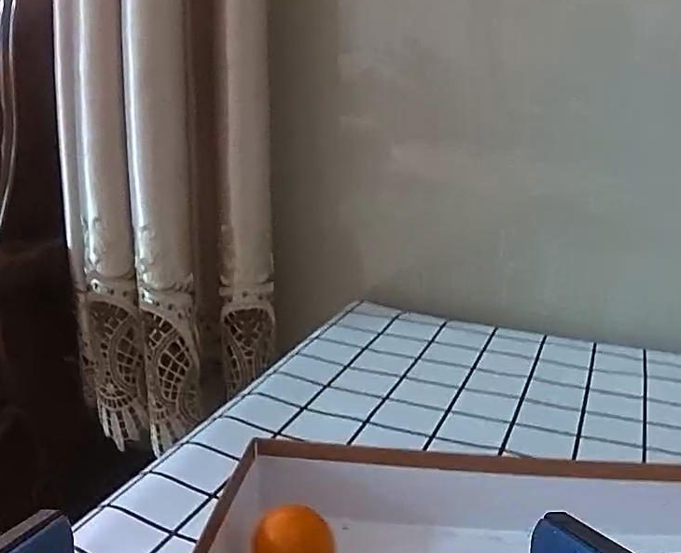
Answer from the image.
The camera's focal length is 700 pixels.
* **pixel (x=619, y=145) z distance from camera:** 58.0 centimetres
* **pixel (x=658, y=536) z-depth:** 32.6 centimetres
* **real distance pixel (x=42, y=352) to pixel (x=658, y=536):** 61.4 centimetres
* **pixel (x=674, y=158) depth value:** 56.2 centimetres
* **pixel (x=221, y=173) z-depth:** 64.6 centimetres
